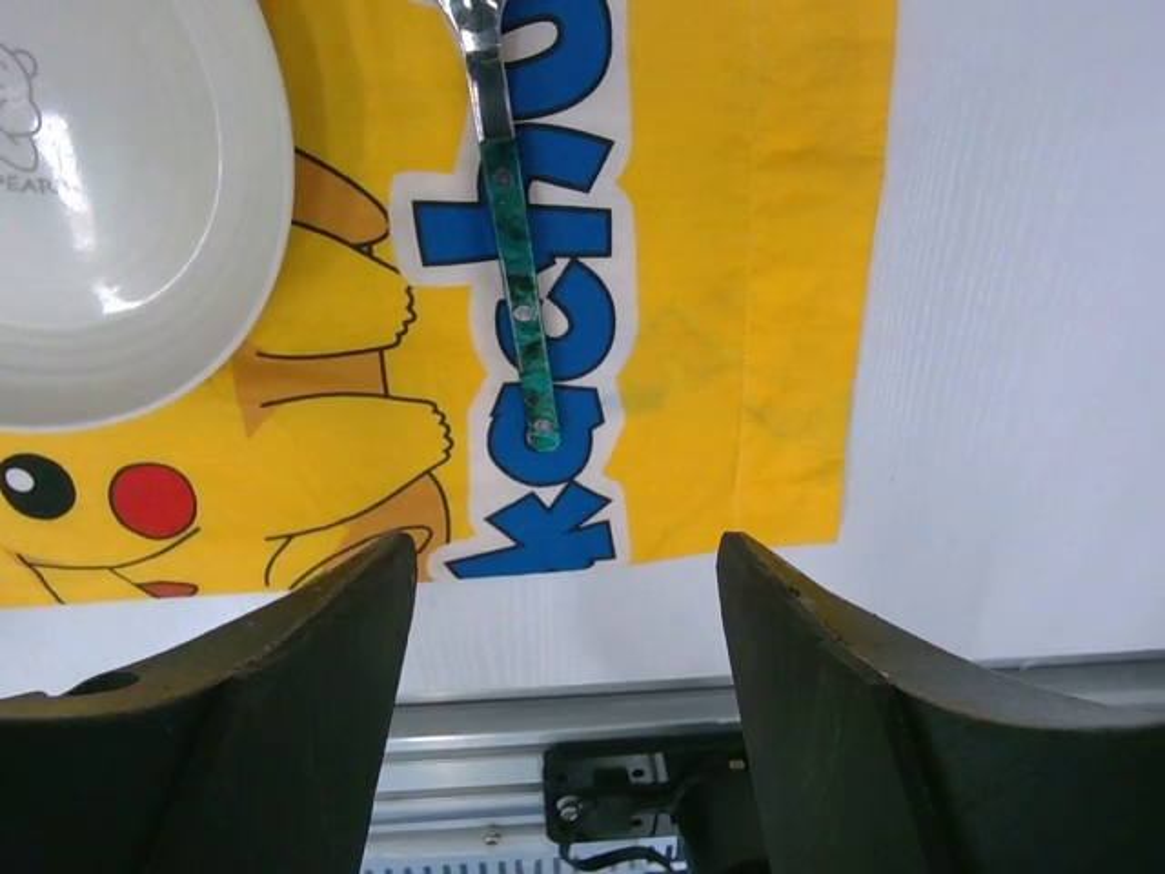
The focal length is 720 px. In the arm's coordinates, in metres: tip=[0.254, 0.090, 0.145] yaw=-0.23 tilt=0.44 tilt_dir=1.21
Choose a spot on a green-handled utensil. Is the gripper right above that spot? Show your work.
Green-handled utensil: pixel (525, 292)
Going straight down, the gripper lands at: (546, 353)
Gap right in the picture ≈ -0.007 m
Gap up in the picture ≈ 0.023 m
Picture right, in the arm's axes = (cos(yaw), sin(yaw)) = (cos(-0.23), sin(-0.23)) = (0.974, -0.228)
Picture up, in the arm's axes = (-sin(yaw), cos(yaw)) = (0.228, 0.974)
Move = gap right × picture right + gap up × picture up = -0.007 × (0.974, -0.228) + 0.023 × (0.228, 0.974) = (-0.002, 0.024) m
New position = tip + move = (0.254, 0.090) + (-0.002, 0.024) = (0.252, 0.114) m
Length of the move = √((-0.002)² + 0.024²) = 0.024 m
Lined up (within 0.02 m)? 0.024 ≥ 0.02, so no
